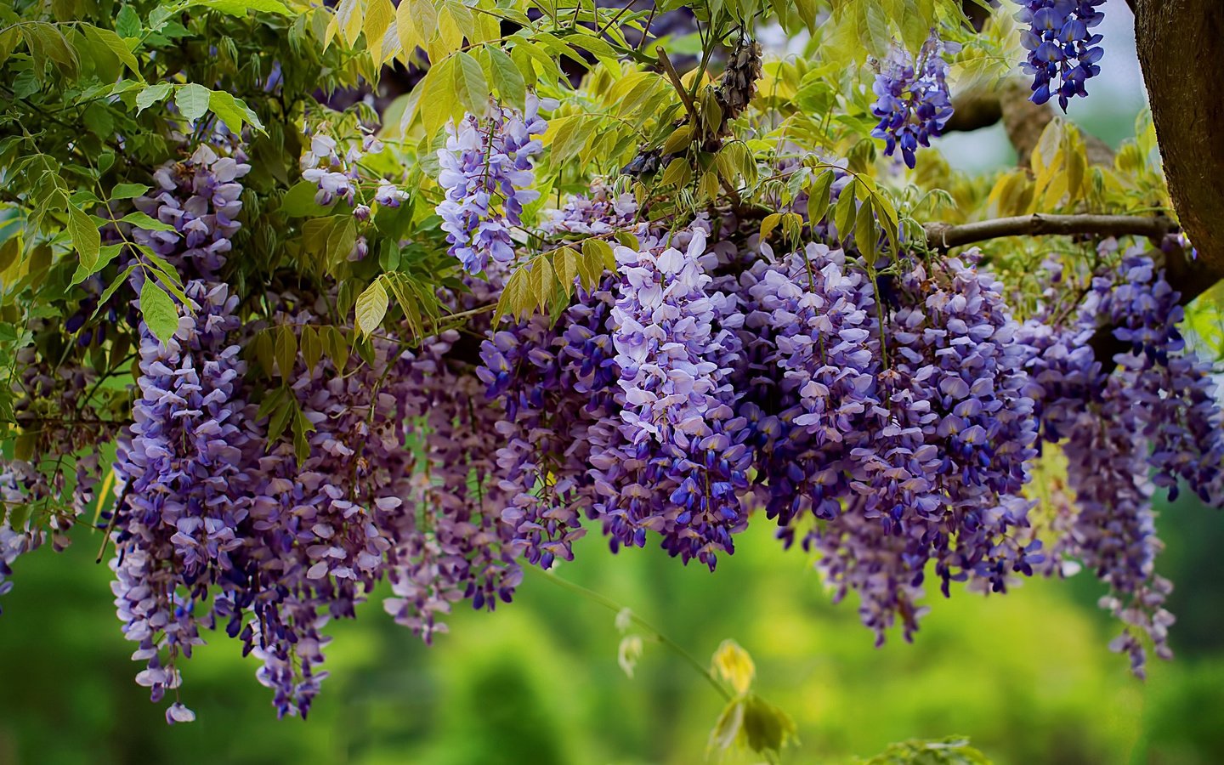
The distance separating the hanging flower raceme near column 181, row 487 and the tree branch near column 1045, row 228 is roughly 57.1 cm.
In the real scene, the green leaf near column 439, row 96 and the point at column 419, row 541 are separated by 36.6 cm, point to point.
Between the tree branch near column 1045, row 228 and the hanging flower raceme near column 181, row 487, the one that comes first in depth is the hanging flower raceme.
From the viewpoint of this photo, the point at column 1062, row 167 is 106.9 cm away.
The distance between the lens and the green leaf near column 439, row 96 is 80.1 cm.
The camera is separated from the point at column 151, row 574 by 92.7 cm.
